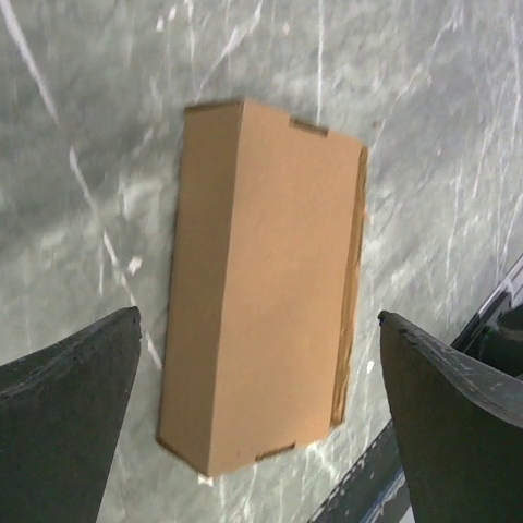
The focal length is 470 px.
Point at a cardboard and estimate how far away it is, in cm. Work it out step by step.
Pixel: (270, 211)
Opposite edges: (248, 463), (279, 111)
Span in the image = √((279 − 248)² + (463 − 111)²) = 353 px
Physical span ≈ 17.8 cm
Depth = focal length × physical span ÷ span in the image = 470 × 17.8 ÷ 353 = 23.7 cm
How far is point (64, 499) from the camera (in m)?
0.096
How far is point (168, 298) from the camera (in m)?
0.257
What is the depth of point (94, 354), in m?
0.110
